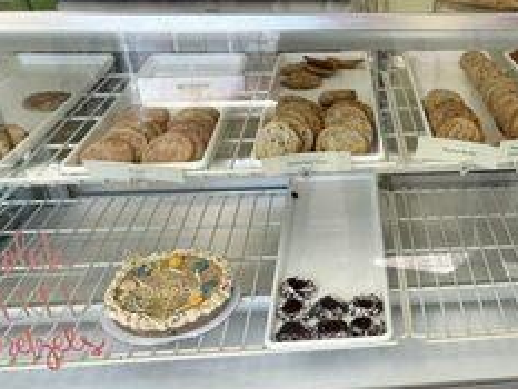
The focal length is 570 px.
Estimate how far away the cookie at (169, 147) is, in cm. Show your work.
Opposite edges: (142, 151), (197, 150)
Actual size ≈ 10.8 cm
Size in pixels = √((197 - 142)² + (151 - 150)²) = 55 px
Depth = focal length · actual size / size in pixels = 570 · 10.8 / 55 = 111.9 cm
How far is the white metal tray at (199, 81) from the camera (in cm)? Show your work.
Opposite edges: (133, 81), (261, 80)
Actual size ≈ 30.3 cm
Size in pixels = √((261 - 133)² + (81 - 80)²) = 128 px
Depth = focal length · actual size / size in pixels = 570 · 30.3 / 128 = 134.9 cm
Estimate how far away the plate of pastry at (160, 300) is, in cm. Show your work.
Opposite edges: (102, 300), (235, 288)
Actual size ≈ 29.2 cm
Size in pixels = √((235 - 102)² + (300 - 288)²) = 134 px
Depth = focal length · actual size / size in pixels = 570 · 29.2 / 134 = 124.2 cm
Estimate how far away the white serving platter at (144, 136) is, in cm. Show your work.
Opposite edges: (78, 145), (214, 145)
Actual size ≈ 25.8 cm
Size in pixels = 214 - 78 = 136 px
Depth = focal length · actual size / size in pixels = 570 · 25.8 / 136 = 108.1 cm
